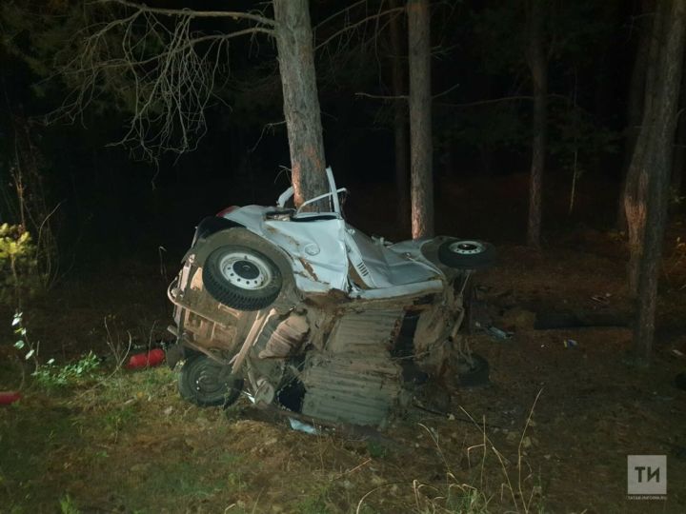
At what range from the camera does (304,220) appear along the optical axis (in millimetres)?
5680

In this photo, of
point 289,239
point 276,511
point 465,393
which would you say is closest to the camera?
point 276,511

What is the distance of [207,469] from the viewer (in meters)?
4.58

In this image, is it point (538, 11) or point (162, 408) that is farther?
point (538, 11)

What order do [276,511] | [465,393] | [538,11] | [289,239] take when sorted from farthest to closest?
[538,11] > [465,393] > [289,239] > [276,511]

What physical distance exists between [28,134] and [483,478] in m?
10.7

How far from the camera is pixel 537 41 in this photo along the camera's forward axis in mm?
12727

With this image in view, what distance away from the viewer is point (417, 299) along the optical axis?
19.7ft

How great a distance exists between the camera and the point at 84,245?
15812 mm

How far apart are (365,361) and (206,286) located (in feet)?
5.20

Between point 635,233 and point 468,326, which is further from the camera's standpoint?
point 635,233

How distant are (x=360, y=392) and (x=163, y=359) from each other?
288cm

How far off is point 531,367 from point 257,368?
384 centimetres

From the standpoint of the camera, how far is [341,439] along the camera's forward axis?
5227mm

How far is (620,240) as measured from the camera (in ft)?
47.4

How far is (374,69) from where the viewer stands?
14.3 m

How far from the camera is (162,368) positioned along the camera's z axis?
6.76 meters

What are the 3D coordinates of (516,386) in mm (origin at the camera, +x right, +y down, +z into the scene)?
(2034, 1521, 7168)

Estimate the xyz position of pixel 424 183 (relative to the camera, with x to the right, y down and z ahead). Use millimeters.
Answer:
(1315, -1192, 9891)

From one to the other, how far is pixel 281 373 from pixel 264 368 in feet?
0.54

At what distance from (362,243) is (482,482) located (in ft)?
8.45

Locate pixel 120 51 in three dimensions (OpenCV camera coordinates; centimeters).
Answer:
(-335, -309, 922)

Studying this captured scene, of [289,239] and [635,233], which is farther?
[635,233]
